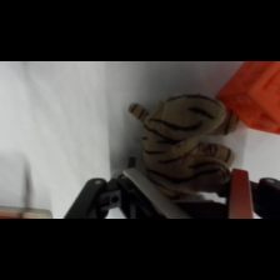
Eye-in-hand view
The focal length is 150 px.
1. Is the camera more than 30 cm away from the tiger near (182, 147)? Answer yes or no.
no
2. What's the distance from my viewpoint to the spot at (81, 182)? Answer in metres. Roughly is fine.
Measured from the camera, the spot at (81, 182) is 0.18 m away.
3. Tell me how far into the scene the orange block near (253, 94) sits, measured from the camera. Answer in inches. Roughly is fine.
The estimated depth of the orange block near (253, 94) from the camera is 4 in.
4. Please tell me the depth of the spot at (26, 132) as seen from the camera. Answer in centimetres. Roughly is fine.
The z-distance from the camera to the spot at (26, 132) is 17 cm.
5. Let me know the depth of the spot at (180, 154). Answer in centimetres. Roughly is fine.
From the viewpoint of this photo, the spot at (180, 154) is 11 cm away.
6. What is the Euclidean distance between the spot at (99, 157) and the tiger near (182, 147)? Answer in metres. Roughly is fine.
The Euclidean distance from the spot at (99, 157) to the tiger near (182, 147) measures 0.10 m.
